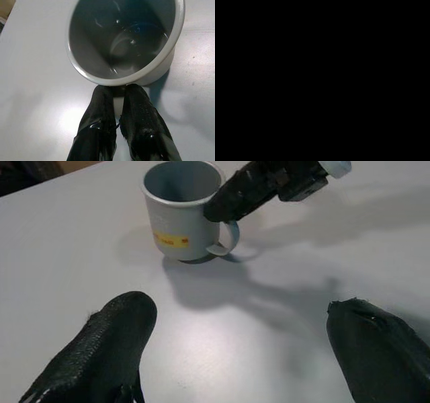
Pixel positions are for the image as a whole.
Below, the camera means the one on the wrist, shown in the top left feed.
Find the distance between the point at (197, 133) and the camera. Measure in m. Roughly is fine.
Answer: 0.12 metres
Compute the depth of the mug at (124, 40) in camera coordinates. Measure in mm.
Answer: 152 millimetres
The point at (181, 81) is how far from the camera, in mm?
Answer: 137 millimetres
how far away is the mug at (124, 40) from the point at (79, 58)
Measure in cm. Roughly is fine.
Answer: 7 centimetres
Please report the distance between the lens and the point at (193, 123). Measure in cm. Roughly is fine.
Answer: 12 centimetres
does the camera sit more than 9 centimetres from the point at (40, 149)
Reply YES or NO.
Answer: YES
